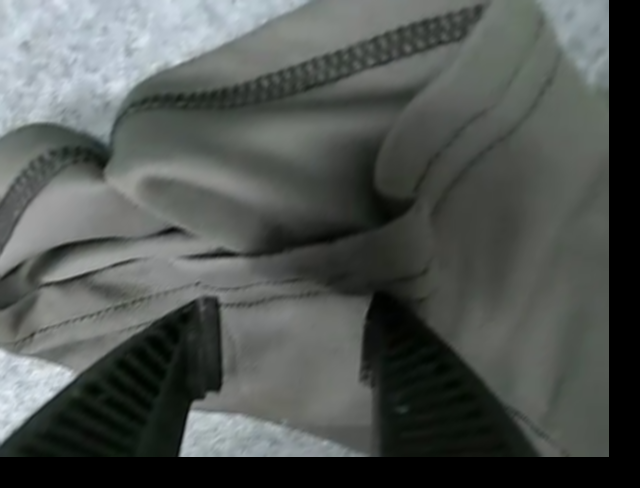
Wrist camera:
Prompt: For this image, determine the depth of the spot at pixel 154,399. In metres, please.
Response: 0.100

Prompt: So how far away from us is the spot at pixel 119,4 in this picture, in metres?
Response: 0.133

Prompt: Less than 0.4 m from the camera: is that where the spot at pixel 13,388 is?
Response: Yes.

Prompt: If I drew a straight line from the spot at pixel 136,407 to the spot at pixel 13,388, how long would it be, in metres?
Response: 0.129

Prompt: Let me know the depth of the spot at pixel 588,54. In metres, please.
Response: 0.145

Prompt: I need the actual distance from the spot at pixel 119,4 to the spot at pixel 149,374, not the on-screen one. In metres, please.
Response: 0.079

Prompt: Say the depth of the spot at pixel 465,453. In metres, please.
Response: 0.089

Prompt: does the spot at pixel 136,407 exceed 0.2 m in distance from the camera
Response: No.

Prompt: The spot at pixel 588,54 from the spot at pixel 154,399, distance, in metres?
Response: 0.117

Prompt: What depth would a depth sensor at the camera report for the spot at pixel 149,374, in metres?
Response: 0.106

